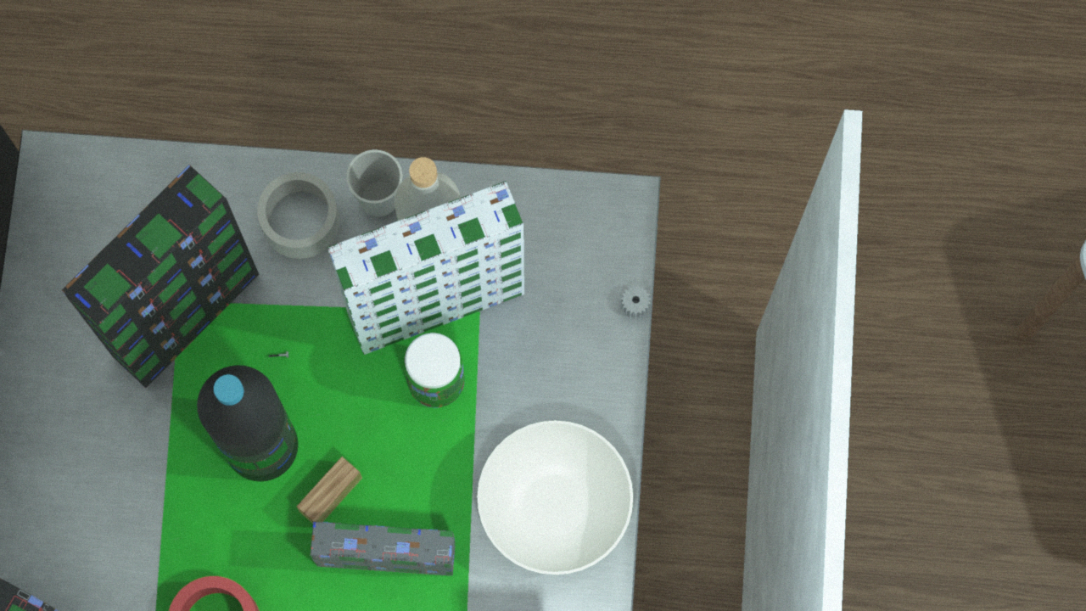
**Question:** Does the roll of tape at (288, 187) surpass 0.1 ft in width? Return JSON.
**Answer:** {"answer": true}

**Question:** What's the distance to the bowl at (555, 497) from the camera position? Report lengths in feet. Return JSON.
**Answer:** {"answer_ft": 9}

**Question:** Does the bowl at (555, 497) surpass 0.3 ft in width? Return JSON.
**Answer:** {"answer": true}

